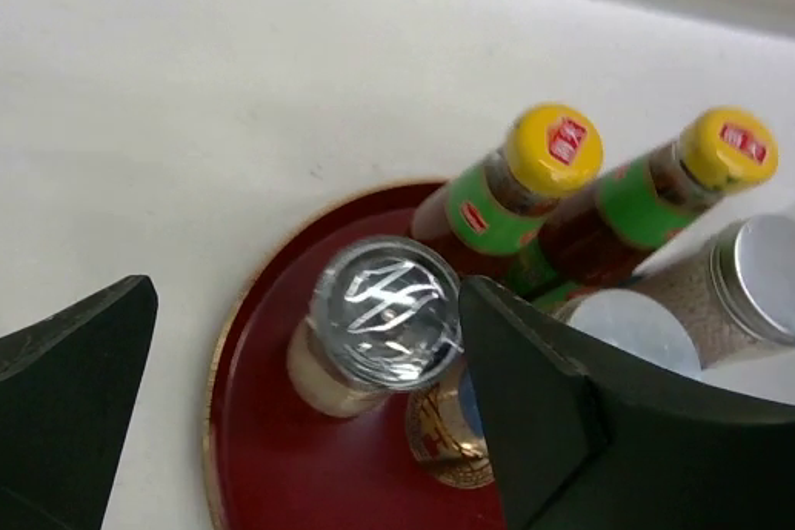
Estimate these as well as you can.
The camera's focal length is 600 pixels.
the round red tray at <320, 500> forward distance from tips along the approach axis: 0.9 cm
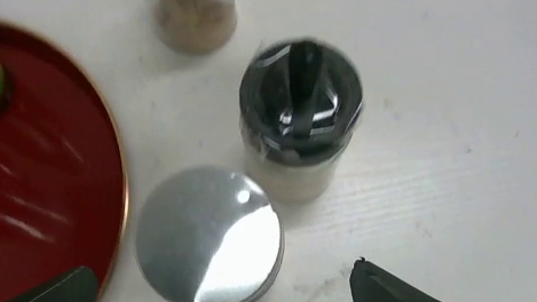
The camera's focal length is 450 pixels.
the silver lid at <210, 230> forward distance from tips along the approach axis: 2.7 cm
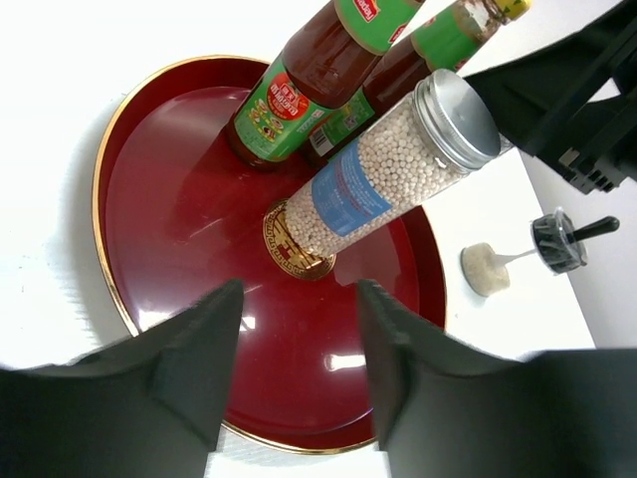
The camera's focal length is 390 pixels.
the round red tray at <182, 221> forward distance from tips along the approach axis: 9.0 cm
